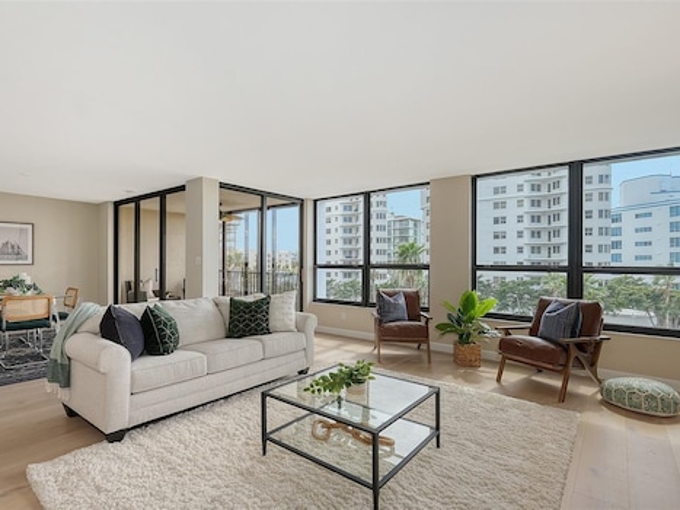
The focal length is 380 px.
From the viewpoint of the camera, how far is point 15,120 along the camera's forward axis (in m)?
2.93

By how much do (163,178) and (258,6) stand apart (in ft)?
13.2

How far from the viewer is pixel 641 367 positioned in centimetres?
405

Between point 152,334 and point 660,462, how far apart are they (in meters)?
3.54

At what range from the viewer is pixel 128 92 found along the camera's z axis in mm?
2522

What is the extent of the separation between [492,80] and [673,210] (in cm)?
291

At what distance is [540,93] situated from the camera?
2.69 m

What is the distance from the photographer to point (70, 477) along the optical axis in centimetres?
201

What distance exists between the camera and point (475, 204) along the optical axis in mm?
5178

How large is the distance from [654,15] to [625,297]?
326 centimetres

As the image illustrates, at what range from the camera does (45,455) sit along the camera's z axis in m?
2.27

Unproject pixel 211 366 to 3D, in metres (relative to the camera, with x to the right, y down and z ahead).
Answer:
(-1.05, 0.91, 3.02)

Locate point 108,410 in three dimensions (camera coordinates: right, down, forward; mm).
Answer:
(-1515, 1011, 2370)

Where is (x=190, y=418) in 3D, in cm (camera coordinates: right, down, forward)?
(-115, 125, 281)

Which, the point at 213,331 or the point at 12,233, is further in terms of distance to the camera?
the point at 12,233

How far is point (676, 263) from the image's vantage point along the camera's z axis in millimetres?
4011

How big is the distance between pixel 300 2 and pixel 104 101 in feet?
5.92

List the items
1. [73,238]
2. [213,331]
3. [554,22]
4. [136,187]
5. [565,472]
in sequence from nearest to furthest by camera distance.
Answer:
[554,22] → [565,472] → [213,331] → [136,187] → [73,238]

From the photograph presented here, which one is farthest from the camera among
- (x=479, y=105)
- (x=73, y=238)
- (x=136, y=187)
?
(x=73, y=238)

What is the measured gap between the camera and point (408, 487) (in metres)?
2.06

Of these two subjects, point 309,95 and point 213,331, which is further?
point 213,331

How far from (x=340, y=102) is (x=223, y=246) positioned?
3674mm

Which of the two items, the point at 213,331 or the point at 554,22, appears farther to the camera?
the point at 213,331
